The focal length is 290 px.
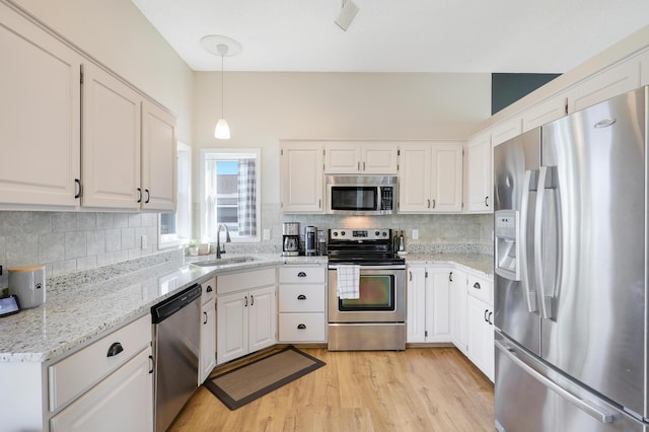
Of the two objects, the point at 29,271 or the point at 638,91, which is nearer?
the point at 638,91

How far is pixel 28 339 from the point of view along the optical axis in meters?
1.02

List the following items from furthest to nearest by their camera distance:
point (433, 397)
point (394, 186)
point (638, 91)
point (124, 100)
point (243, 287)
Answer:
point (394, 186)
point (243, 287)
point (433, 397)
point (124, 100)
point (638, 91)

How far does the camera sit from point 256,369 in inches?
101

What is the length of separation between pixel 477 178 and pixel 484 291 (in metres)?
1.23

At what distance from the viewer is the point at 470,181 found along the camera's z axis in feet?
10.4

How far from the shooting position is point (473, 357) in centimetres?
255

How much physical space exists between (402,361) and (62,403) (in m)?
2.50

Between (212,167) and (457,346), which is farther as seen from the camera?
(212,167)

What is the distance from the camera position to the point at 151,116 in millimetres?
2041

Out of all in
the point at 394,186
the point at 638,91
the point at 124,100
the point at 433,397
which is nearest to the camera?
the point at 638,91

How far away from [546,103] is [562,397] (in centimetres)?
194

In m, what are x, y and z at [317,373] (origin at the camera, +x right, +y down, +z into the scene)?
(-0.06, 1.38, 2.52)

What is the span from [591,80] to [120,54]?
10.5 ft

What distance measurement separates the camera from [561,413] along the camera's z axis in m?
1.31

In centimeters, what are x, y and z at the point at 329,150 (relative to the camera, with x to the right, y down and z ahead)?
(5, -72, 316)

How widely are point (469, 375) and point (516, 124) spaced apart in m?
2.21

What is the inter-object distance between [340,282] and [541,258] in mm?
1773

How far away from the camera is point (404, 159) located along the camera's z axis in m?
3.19

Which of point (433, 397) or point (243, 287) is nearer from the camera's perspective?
point (433, 397)

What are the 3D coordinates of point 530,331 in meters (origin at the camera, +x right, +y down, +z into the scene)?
(1.07, 0.60, 1.50)

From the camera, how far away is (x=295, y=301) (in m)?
2.92

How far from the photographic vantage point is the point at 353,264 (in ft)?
9.49
